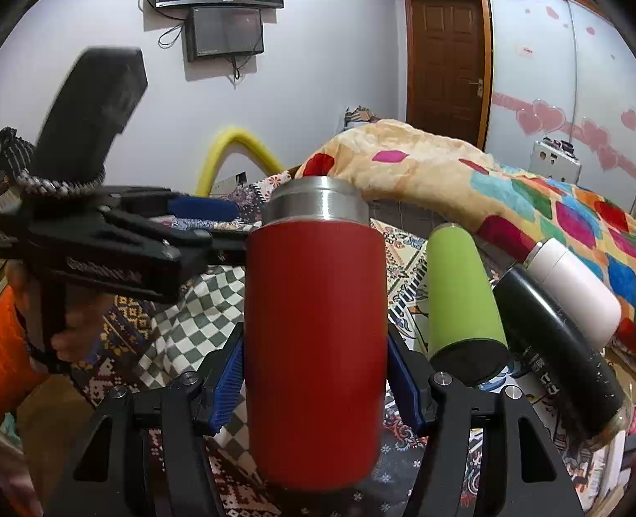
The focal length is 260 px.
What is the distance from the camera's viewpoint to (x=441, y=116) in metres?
2.084

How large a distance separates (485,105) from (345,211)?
206.4 centimetres

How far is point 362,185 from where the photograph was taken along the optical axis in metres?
0.591

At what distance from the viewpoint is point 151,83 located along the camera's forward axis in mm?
720

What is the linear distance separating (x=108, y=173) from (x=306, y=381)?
1178 millimetres

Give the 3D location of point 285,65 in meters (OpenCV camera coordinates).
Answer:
(-0.180, -1.128, 1.177)

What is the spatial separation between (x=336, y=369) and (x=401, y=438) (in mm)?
118

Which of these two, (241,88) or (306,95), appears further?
(306,95)

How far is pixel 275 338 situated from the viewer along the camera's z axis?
0.280 ft

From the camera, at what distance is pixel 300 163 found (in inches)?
63.64

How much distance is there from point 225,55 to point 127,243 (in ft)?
4.185

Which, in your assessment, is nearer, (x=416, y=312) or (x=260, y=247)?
(x=260, y=247)

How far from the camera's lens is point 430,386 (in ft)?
0.233

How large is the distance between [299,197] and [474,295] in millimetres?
152

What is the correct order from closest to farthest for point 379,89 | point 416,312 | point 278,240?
point 278,240
point 416,312
point 379,89

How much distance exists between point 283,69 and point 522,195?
137.4 cm

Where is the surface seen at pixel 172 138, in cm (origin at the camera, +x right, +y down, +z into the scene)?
(-65.5, -55.0, 93.4)

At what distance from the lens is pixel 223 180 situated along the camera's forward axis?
1.253 metres

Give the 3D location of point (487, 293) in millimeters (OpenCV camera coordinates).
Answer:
(135, 27, 170)

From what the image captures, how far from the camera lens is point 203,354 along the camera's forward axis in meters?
0.200

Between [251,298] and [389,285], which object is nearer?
[251,298]

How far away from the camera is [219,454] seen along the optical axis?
138 millimetres

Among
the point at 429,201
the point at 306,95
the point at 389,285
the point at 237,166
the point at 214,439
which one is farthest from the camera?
the point at 306,95
